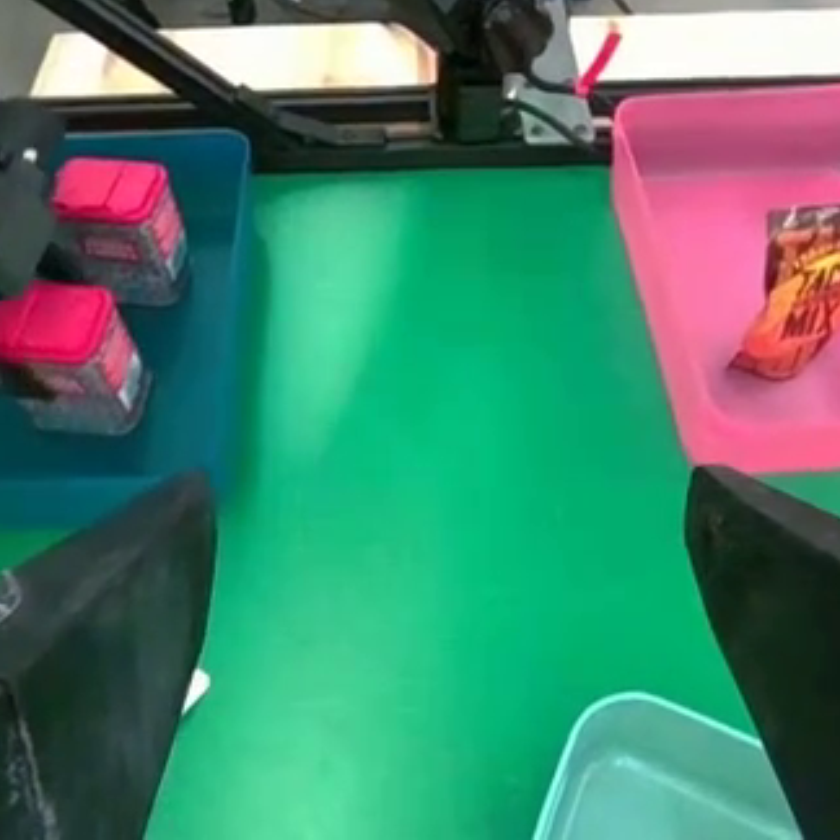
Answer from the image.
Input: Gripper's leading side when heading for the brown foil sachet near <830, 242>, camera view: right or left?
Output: right
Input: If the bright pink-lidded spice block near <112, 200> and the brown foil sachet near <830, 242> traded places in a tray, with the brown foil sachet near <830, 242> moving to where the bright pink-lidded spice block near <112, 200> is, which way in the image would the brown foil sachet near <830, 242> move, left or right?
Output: left
